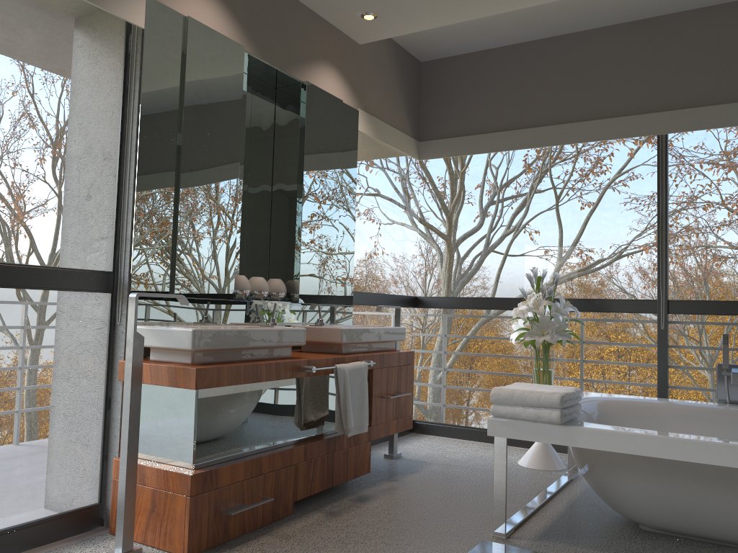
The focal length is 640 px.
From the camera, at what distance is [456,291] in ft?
60.8

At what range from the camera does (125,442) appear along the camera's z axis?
7.86 ft

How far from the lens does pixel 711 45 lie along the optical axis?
13.6ft

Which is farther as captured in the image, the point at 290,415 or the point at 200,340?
the point at 290,415

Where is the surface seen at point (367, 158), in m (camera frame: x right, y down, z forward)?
(-0.02, -1.71, 9.80)

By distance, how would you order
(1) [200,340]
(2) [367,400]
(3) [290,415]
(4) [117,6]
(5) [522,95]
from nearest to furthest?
(1) [200,340]
(4) [117,6]
(3) [290,415]
(2) [367,400]
(5) [522,95]

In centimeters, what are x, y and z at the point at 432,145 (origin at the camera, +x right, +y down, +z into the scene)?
(51, -100, 511)

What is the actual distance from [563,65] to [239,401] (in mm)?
3415

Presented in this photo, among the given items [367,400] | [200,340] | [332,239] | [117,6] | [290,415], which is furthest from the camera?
[332,239]

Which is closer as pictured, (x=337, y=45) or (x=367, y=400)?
(x=367, y=400)

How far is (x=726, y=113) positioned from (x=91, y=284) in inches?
151

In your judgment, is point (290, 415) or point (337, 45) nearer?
point (290, 415)

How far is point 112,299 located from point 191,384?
0.62m

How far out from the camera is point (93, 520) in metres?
2.66

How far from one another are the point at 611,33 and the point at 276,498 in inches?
149

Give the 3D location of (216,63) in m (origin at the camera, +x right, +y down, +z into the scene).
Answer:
(-0.76, -1.03, 3.17)

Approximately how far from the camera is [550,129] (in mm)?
4629

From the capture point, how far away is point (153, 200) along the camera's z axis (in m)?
2.85

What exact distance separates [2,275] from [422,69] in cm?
376

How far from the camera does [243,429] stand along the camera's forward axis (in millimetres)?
2733

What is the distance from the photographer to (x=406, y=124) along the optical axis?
5.00 metres

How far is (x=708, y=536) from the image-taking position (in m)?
2.68

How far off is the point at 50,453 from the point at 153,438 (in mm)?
3889
